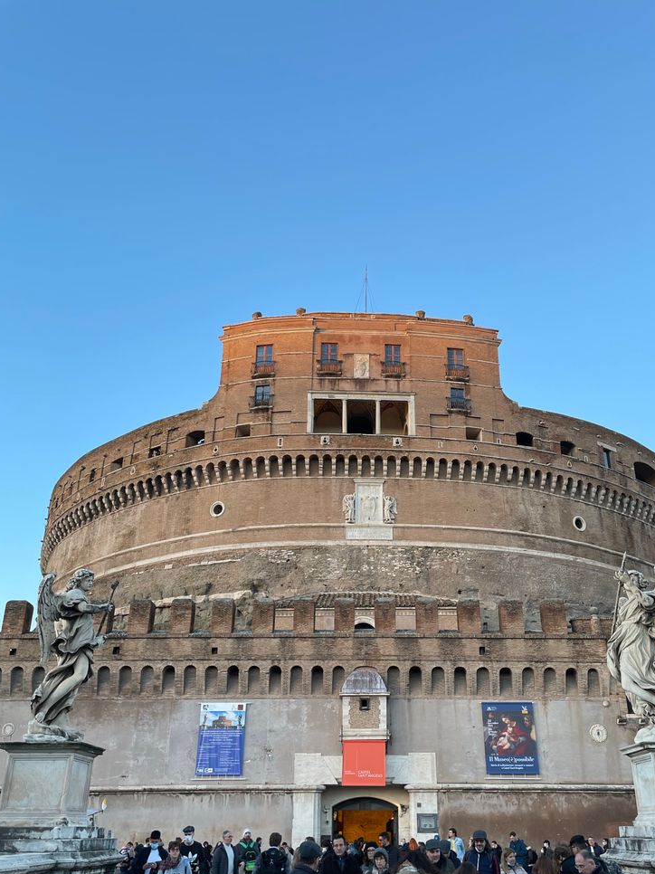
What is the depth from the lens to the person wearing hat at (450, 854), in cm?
742.2
